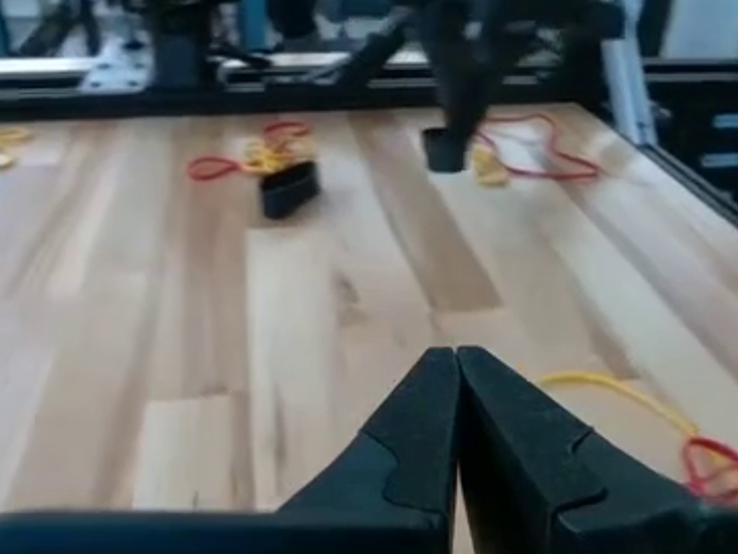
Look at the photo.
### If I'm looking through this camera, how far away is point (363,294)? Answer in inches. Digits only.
14.0

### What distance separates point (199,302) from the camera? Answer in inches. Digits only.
13.7

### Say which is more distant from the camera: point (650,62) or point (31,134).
point (650,62)

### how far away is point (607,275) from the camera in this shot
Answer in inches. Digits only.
14.7

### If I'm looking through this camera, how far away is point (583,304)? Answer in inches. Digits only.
13.8

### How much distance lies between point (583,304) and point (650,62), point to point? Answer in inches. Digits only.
16.7

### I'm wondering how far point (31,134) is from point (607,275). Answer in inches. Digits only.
17.4

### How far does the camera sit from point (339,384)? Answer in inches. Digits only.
11.7

